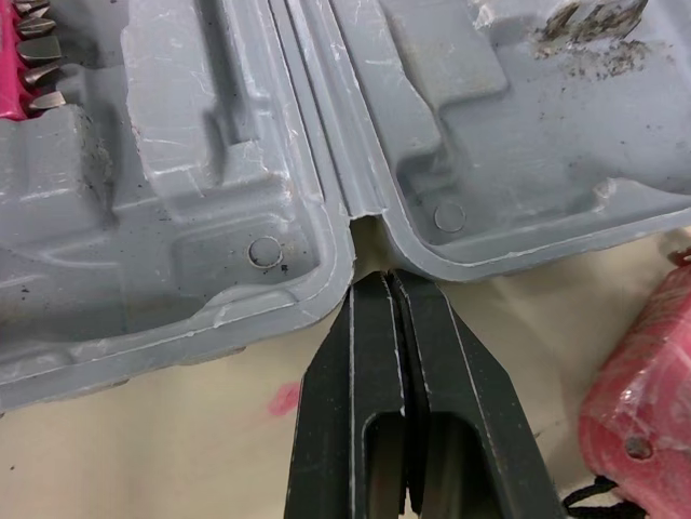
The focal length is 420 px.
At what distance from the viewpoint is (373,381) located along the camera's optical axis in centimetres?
6.2

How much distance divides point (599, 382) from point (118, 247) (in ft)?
0.402

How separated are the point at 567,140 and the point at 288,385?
0.103m

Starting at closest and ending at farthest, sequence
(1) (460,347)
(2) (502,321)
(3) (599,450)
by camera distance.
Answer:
(1) (460,347), (3) (599,450), (2) (502,321)

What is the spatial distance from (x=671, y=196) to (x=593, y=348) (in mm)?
42

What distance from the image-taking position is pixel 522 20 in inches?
4.78

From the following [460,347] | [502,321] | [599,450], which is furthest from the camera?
[502,321]

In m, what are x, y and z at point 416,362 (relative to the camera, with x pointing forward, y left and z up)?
(0.065, -0.011, -0.015)

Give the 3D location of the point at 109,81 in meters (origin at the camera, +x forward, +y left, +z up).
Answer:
(0.114, 0.064, 0.049)

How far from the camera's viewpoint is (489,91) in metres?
0.117

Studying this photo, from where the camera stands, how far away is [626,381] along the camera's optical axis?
0.302 ft

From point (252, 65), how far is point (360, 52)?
0.088ft

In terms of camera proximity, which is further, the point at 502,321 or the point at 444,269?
the point at 502,321

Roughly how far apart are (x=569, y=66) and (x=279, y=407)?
0.131m

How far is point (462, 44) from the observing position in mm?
120

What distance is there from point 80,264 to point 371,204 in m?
0.072

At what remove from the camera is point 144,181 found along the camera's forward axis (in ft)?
0.351

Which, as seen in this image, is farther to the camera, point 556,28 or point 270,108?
point 556,28

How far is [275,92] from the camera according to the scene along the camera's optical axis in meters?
0.098

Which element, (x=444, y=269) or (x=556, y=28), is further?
(x=556, y=28)

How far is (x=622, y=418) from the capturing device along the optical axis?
0.288 feet

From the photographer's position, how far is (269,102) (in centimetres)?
10.1

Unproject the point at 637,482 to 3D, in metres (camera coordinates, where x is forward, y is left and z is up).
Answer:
(0.086, -0.060, -0.045)
